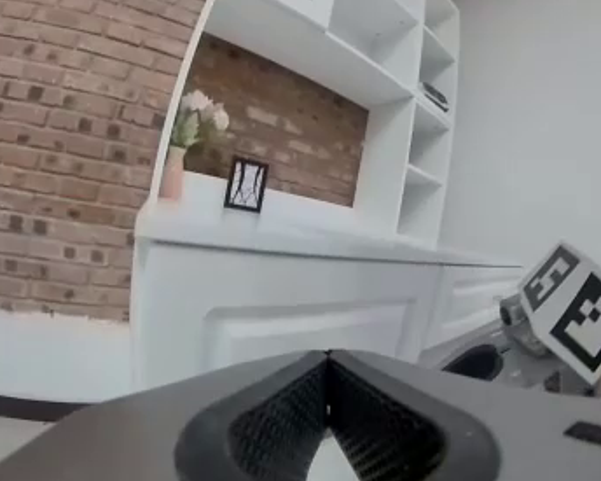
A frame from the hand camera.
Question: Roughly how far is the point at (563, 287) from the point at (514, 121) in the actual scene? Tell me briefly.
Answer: Best guess: 136.6 cm.

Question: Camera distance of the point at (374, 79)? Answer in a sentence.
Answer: The depth is 79.0 cm.

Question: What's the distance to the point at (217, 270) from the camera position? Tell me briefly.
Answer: Somewhere near 21.6 cm.

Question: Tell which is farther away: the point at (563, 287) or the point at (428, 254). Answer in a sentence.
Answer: It would be the point at (428, 254).

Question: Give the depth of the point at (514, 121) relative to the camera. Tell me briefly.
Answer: 97.4 cm or so.

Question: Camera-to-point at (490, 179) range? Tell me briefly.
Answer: Approximately 109.1 cm.

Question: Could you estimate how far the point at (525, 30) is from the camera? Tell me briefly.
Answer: Around 85.5 cm.

